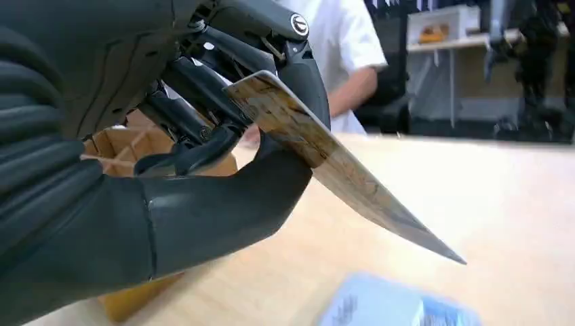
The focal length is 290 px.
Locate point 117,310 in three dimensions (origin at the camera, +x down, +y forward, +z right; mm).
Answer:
(113, 229, -140)

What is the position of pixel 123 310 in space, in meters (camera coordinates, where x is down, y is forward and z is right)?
(0.114, 0.233, -0.138)

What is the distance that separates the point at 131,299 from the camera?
0.236 metres

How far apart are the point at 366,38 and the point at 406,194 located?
1.722 ft

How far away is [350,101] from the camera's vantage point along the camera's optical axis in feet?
2.384

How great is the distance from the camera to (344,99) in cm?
72.2

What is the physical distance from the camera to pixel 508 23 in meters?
1.350

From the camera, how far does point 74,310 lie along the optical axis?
0.250 meters

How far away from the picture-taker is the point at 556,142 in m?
1.393

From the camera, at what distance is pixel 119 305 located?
0.752 feet

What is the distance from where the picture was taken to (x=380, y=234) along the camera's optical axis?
0.937 feet

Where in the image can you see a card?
[325,153]
